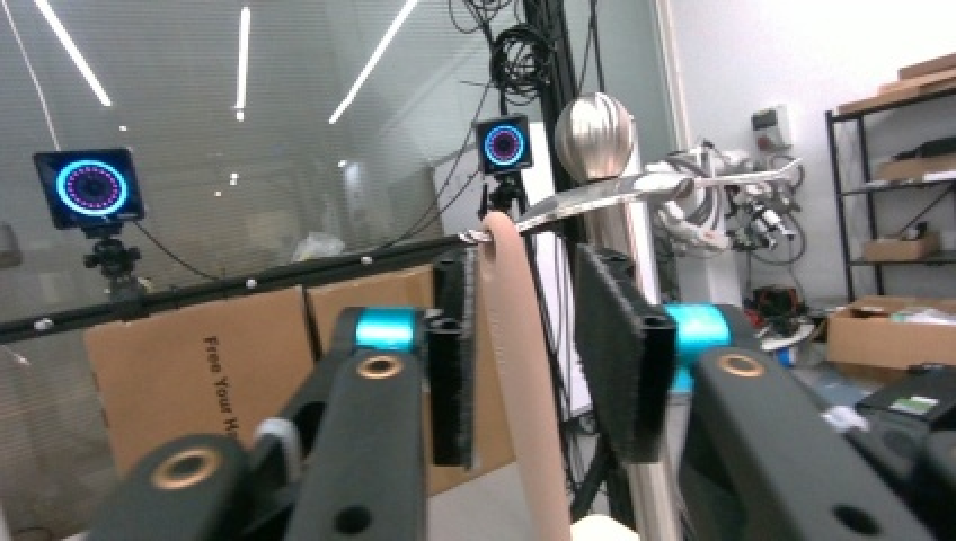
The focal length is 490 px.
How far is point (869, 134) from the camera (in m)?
2.587
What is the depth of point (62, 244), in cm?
217.7
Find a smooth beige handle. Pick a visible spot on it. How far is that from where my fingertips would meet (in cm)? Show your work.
Where the fingertips would meet: at (517, 297), depth ~ 11.2 cm
Smooth beige handle: at (506, 287), depth ~ 16.6 cm
Ahead = object depth - fingertip depth = 16.6 - 11.2 = 5.4 cm
Right of the fingertips ~ 0.0 cm
Down from the fingertips ~ 0.0 cm
Total distance = sqrt(ahead**2 + right**2 + down**2) = sqrt(5.4**2 + 0.0**2 + 0.0**2) = 5.4 cm
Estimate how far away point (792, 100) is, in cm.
286.2
